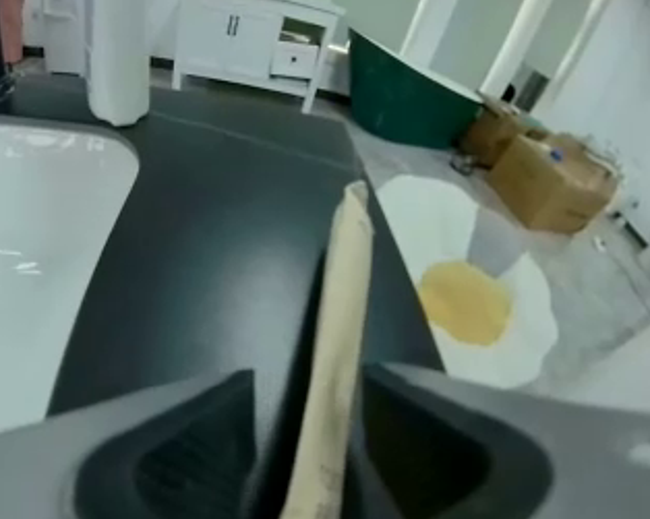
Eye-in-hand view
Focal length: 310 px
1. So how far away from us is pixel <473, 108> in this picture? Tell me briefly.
Maybe 7.4 ft.
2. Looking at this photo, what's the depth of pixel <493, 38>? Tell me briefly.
Its depth is about 7.8 ft.
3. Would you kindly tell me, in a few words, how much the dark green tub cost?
The photo can't show its price.
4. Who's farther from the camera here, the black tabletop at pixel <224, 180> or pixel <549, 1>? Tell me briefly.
pixel <549, 1>
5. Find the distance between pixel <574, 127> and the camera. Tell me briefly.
The depth is 10.2 ft.
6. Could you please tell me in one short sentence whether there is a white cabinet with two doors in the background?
Yes, there is a white cabinet with two doors in the background.
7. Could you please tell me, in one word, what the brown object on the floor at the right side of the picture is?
Box
